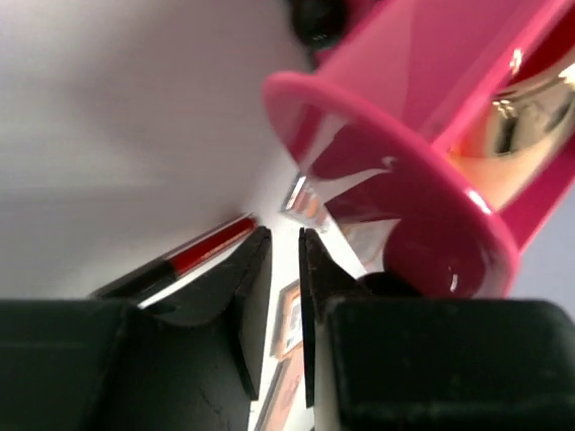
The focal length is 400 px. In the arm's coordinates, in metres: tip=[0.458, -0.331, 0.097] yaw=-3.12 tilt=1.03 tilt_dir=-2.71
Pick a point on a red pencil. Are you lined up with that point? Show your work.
Red pencil: pixel (201, 248)
Going straight down, the gripper lands at: (153, 181)
Offset right in the picture ≈ 0.016 m
Offset up in the picture ≈ -0.047 m
Picture right, in the arm's axes = (cos(yaw), sin(yaw)) = (cos(-3.12), sin(-3.12)) = (-1.000, -0.022)
Picture up, in the arm's axes = (-sin(yaw), cos(yaw)) = (0.022, -1.000)
Move = offset right · picture right + offset up · picture up = 0.016 · (-1.000, -0.022) + (-0.047) · (0.022, -1.000) = (-0.017, 0.047) m
Goal = tip + move = (0.458, -0.331) + (-0.017, 0.047) = (0.441, -0.284) m
Distance to move = √((-0.017)² + 0.047²) = 0.050 m
Lined up (within 0.02 m)? 0.050 ≥ 0.02, so no
